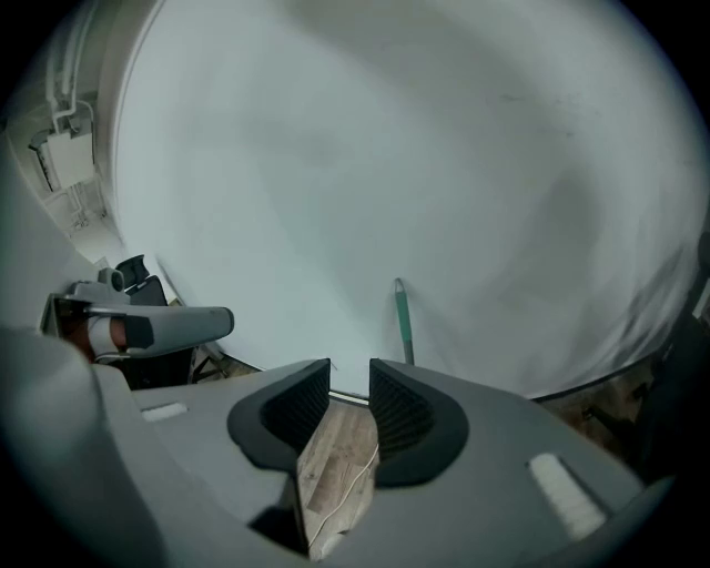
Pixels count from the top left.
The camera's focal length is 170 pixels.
Find the distance between point 480,160 and the camera.
A. 8.4 centimeters
B. 13.5 centimeters
C. 5.3 centimeters
=> B
Which one is more distant from the lens: point 440,333 or point 498,271?
A. point 498,271
B. point 440,333
=> B
Point 468,217 — depth?
A. 44.5 centimeters
B. 27.8 centimeters
C. 17.4 centimeters
D. 10.9 centimeters
=> C
